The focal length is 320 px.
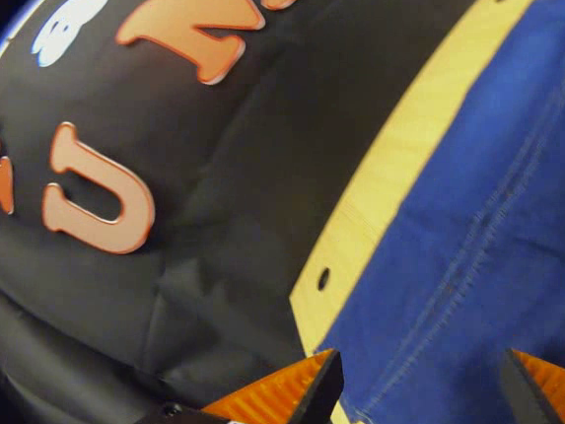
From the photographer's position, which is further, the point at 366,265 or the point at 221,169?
the point at 221,169

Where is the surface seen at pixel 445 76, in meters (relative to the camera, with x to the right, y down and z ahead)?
(0.322, -0.348, 0.565)

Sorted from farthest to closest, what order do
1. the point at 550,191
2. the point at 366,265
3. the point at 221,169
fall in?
the point at 221,169, the point at 366,265, the point at 550,191

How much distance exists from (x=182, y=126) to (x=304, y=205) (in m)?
0.37

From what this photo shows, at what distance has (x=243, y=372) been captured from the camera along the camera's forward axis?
28.10 inches

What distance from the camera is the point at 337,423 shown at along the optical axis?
0.41 meters

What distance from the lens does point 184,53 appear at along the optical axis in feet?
2.01

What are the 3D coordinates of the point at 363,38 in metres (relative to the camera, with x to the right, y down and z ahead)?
(0.148, -0.477, 0.648)

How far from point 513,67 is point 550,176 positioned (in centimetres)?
27.0

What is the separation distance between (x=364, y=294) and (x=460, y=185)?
25.1cm

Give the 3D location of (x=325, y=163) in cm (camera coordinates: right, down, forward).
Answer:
(10.1, -13.3, 75.1)

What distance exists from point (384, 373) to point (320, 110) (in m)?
0.63

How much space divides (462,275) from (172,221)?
661 millimetres

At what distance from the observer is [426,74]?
663mm

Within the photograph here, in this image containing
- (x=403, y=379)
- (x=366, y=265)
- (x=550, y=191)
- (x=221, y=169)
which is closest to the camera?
(x=550, y=191)

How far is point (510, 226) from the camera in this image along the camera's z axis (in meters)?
0.26

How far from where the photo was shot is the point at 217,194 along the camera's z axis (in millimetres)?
751

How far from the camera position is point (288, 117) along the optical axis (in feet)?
2.34

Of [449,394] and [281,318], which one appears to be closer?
[449,394]

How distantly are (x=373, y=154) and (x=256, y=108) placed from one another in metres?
0.31

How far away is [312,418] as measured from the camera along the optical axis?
9.3 centimetres

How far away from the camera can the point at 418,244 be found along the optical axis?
1.317 feet

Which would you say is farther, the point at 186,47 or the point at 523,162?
the point at 186,47
